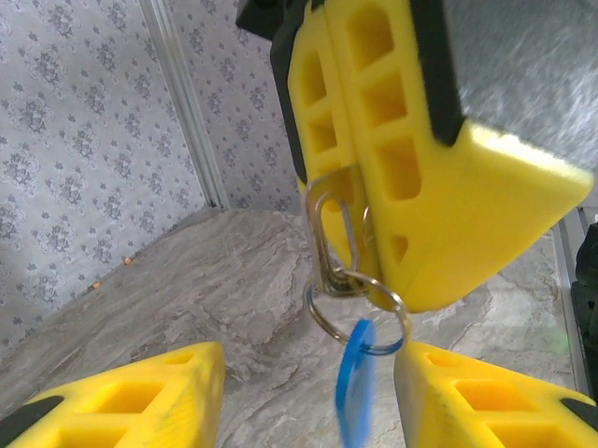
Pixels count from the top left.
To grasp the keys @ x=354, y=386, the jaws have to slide right.
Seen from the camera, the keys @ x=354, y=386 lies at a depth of 3.3 inches.
